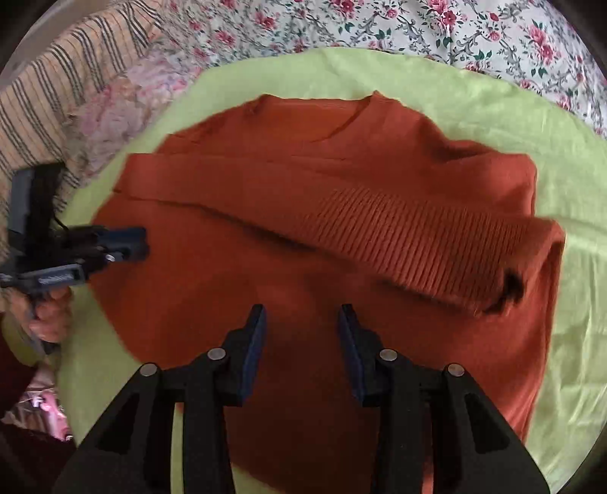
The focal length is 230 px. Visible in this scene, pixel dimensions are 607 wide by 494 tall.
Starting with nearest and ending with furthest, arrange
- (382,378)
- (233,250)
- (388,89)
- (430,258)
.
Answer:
(382,378) < (430,258) < (233,250) < (388,89)

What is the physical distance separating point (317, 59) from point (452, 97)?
0.204 metres

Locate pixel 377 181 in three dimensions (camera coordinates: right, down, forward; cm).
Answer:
(5.6, -5.2, 16.1)

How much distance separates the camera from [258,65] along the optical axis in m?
0.323

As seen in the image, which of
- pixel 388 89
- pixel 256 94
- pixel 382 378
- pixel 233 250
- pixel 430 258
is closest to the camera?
pixel 382 378

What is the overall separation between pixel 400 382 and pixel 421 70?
317 mm

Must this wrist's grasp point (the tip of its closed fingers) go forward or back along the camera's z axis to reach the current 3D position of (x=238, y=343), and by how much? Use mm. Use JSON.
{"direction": "back", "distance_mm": 43}

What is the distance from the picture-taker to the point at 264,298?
136 millimetres

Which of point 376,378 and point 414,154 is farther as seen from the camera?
point 414,154

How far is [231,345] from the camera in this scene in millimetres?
85

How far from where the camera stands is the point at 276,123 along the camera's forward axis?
0.223 m

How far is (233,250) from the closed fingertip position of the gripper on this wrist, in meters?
0.068

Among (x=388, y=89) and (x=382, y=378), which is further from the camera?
(x=388, y=89)

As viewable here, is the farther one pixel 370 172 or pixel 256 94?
pixel 256 94

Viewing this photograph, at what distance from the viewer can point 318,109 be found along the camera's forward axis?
0.211 meters

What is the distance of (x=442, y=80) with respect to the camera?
180 millimetres

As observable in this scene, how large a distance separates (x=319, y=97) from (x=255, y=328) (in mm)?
260

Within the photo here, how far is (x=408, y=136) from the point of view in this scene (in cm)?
16.7

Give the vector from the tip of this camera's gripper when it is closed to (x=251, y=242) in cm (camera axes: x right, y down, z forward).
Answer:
(-3.6, -4.3, 3.0)

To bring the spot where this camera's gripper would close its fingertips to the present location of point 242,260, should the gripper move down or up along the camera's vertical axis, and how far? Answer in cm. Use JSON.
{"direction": "up", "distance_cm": 3.1}

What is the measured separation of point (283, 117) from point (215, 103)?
0.201 m

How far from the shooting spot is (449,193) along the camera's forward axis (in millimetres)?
132

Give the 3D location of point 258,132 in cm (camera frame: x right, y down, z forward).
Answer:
(-4.7, -13.0, 22.8)

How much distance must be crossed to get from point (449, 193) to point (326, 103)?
164 mm

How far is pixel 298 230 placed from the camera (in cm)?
14.1

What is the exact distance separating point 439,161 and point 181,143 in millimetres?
312

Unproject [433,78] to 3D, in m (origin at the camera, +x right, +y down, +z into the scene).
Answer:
(0.155, -0.204, 0.185)
